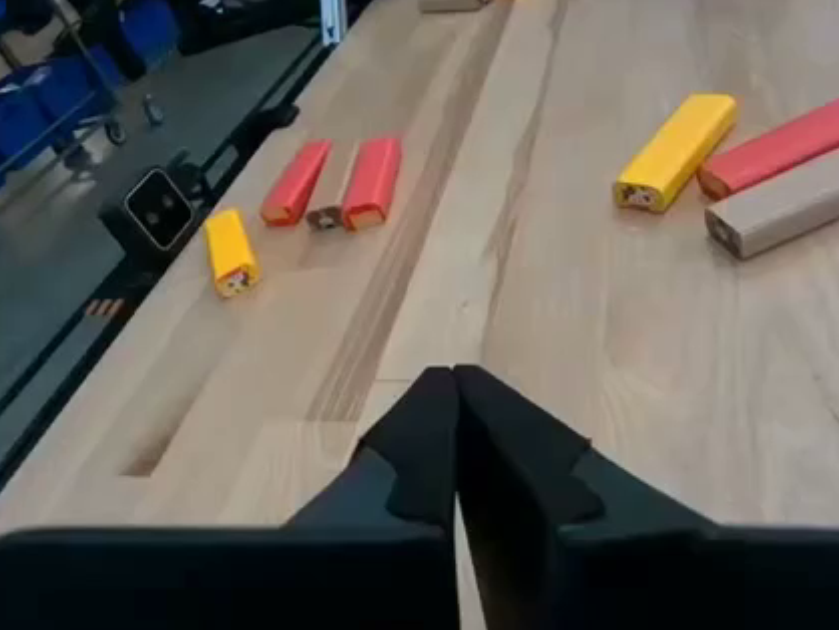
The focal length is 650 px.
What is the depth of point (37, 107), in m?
3.159
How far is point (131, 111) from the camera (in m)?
3.784
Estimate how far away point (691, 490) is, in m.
0.189
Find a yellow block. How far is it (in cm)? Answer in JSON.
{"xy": [661, 167], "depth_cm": 28.7}
